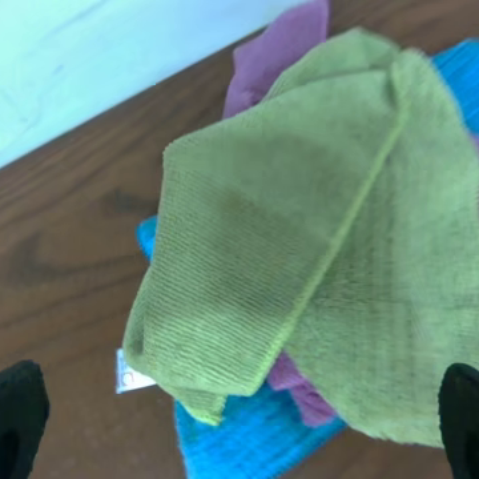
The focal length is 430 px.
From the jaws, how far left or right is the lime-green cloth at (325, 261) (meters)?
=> 0.036 meters right
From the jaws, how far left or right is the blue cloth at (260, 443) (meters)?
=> 0.011 meters right
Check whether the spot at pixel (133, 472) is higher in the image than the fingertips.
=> no
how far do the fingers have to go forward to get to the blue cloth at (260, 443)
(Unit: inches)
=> 3.0 inches
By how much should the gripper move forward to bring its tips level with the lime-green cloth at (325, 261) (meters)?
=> 0.086 meters
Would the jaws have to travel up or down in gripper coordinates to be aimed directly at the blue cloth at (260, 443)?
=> down
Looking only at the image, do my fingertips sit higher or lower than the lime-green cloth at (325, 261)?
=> lower
